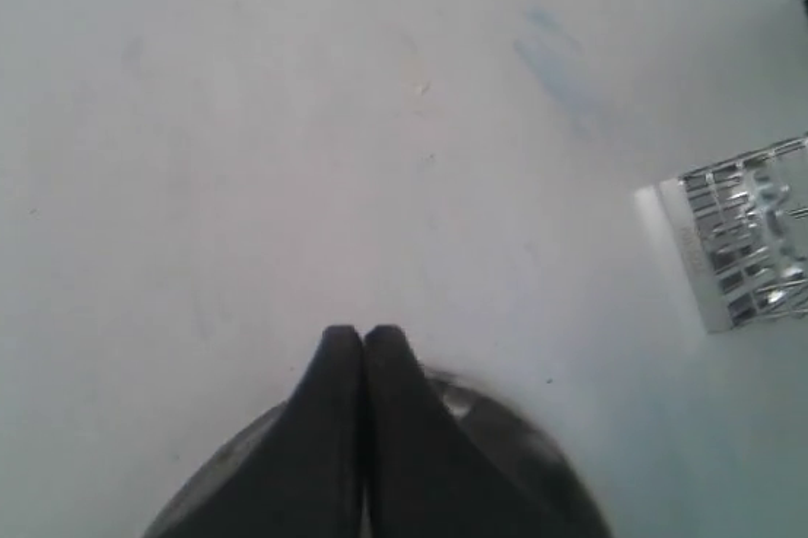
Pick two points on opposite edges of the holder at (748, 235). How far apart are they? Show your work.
Real size ~ 10.5 cm
Edges: (737, 156), (791, 315)
Apparent size = sqrt((791 - 737)**2 + (315 - 156)**2) = 168 px
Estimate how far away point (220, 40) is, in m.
0.284
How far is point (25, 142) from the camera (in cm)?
22.5
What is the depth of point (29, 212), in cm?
22.0
